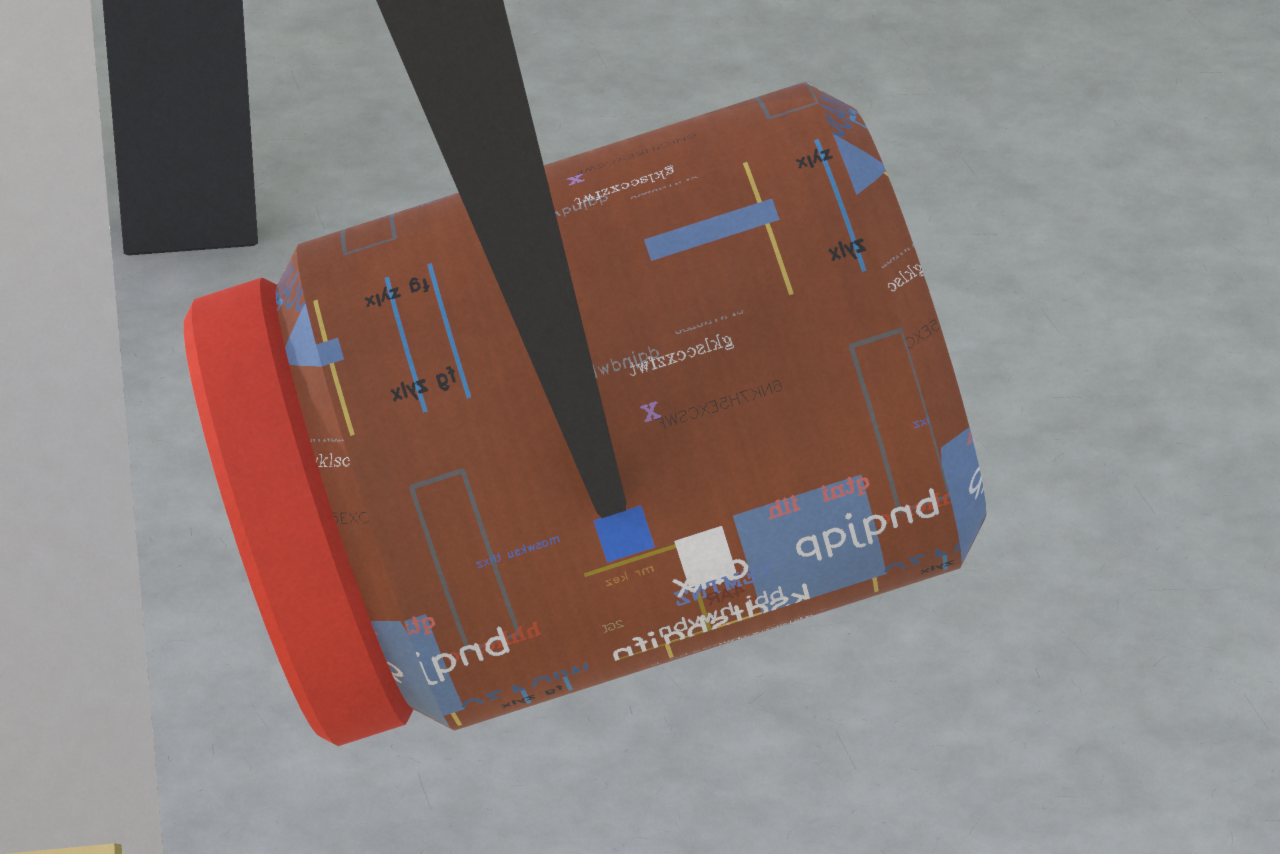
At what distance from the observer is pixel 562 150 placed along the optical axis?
11.494 ft

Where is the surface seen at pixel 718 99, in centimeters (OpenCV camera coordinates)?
(7.4, -31.1, 359.8)

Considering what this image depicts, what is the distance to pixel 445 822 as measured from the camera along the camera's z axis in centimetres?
258.9

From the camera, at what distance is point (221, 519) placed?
2.94m

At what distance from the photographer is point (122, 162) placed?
3.28m

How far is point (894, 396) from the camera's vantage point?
55.6 centimetres

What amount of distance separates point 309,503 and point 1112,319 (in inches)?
106.01

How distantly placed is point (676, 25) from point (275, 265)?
62.1cm

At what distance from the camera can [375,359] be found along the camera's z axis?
0.56 m

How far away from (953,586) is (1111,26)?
105.6 cm

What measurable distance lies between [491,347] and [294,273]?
38 millimetres

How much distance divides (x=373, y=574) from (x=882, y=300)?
85mm

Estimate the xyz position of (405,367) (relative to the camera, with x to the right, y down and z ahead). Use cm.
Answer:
(-3.4, -0.9, 55.7)

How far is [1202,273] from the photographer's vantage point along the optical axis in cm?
328.2

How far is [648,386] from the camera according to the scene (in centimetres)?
55.4

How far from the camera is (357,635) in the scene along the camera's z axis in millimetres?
563

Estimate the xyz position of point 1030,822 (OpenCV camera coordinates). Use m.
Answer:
(0.266, 0.269, 2.584)

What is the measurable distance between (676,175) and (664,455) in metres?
0.04
